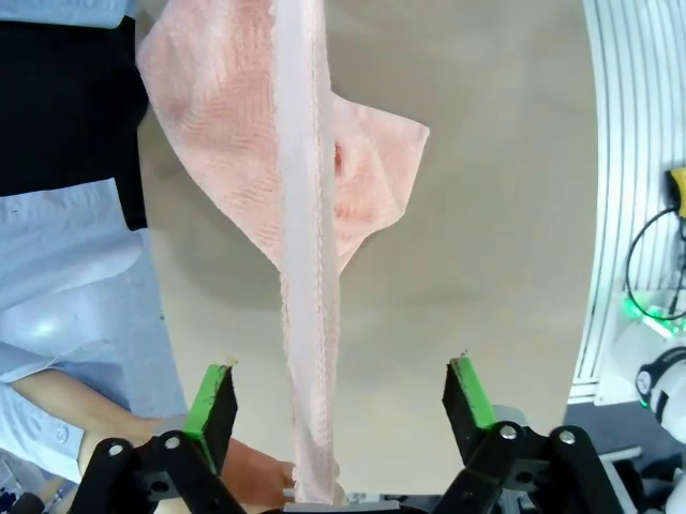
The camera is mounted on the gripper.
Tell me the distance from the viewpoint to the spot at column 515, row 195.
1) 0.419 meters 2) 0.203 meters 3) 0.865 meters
1
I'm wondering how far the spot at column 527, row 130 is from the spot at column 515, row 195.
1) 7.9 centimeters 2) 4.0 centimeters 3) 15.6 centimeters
1
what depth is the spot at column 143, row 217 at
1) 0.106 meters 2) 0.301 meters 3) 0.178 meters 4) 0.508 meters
4
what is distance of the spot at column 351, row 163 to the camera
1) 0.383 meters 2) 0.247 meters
1
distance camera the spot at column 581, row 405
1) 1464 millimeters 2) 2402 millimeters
1
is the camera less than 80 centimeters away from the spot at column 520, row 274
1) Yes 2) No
1
